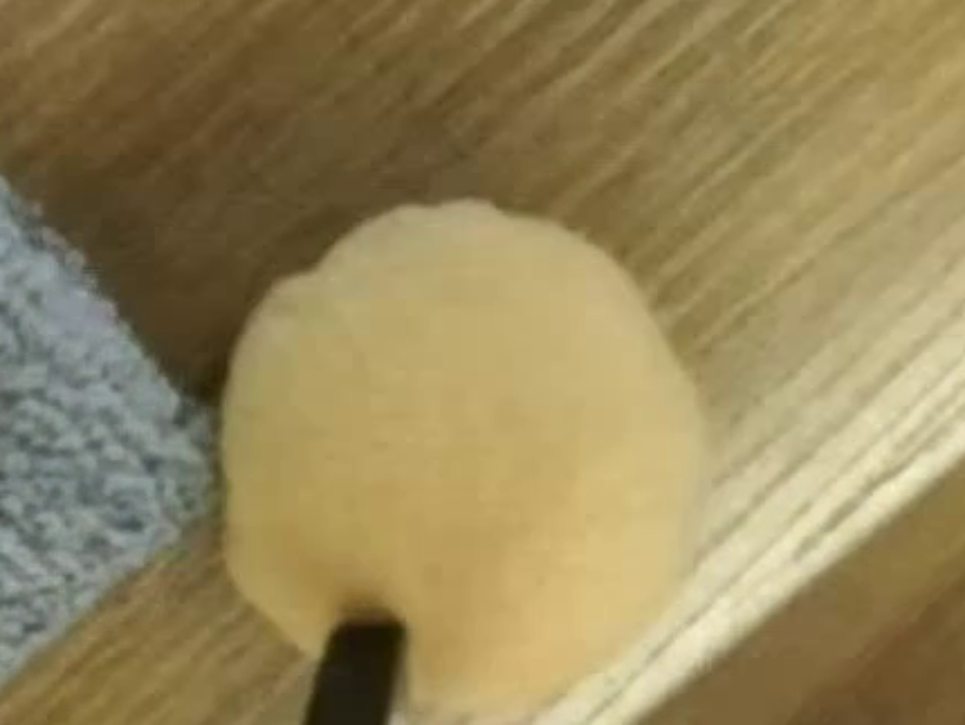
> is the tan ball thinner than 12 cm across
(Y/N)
Y
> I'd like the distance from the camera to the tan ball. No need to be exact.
16 cm
